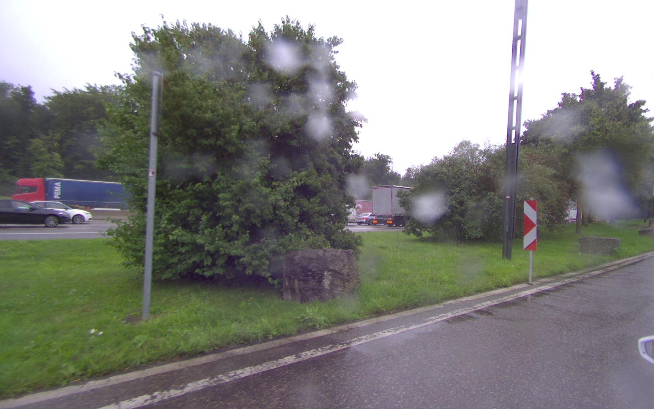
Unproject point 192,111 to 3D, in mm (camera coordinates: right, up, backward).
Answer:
(-2052, 1377, -5017)

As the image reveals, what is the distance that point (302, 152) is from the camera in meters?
6.80

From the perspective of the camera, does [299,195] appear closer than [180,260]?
No

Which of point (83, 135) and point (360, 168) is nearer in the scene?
point (360, 168)

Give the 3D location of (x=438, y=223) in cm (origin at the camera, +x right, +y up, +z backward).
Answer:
(444, -65, -1363)

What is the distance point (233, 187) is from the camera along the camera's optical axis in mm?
5085

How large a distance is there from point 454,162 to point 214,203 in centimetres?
1209

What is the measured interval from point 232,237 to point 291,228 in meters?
0.99

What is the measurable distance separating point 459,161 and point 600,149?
8.26 m

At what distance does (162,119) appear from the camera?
4.73m

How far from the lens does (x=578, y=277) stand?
20.9 feet

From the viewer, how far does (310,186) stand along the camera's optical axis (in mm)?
5872

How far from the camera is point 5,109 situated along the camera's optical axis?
66.4 meters

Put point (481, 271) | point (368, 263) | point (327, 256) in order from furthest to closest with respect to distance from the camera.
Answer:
point (368, 263) > point (481, 271) > point (327, 256)

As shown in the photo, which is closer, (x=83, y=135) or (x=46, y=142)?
(x=46, y=142)

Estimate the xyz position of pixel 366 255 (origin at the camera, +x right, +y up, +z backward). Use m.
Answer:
(0.99, -1.26, -9.10)

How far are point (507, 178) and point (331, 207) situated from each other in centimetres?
374

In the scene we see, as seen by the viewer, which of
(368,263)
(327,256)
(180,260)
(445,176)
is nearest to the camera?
(327,256)

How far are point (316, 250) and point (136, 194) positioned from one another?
389 centimetres

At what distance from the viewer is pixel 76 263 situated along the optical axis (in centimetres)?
924

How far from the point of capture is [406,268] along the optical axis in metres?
7.92

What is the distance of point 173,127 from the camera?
508 centimetres

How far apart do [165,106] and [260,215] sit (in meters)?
2.01
